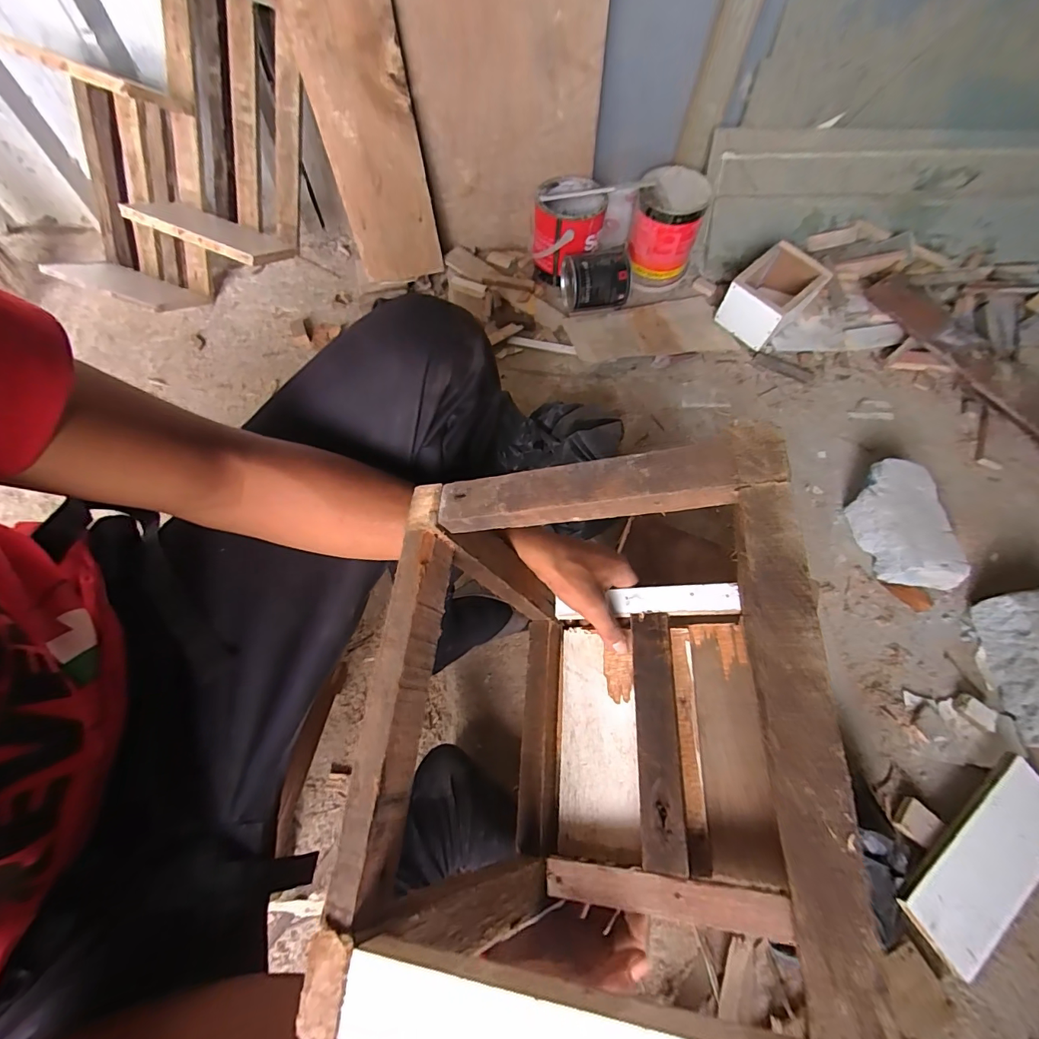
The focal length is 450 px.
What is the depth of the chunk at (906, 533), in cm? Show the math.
Edges: (886, 459), (943, 592)
True size ≈ 24.3 cm
Apparent size = √((943 - 886)² + (592 - 459)²) = 145 px
Depth = focal length · true size / apparent size = 450 · 24.3 / 145 = 75.4 cm
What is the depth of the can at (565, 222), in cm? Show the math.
Edges: (575, 175), (554, 282)
True size ≈ 23.9 cm
Apparent size = √((575 - 554)² + (282 - 175)²) = 109 px
Depth = focal length · true size / apparent size = 450 · 23.9 / 109 = 98.7 cm
